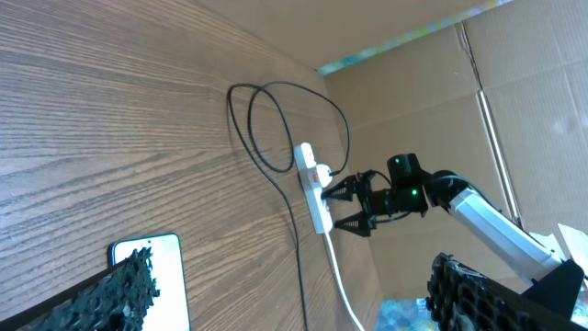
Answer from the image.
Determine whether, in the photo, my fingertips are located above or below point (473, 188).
below
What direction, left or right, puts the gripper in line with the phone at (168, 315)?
left
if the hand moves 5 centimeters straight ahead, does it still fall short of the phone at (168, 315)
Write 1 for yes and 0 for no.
1
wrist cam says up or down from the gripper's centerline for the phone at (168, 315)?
down
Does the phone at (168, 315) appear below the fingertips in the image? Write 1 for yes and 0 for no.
1
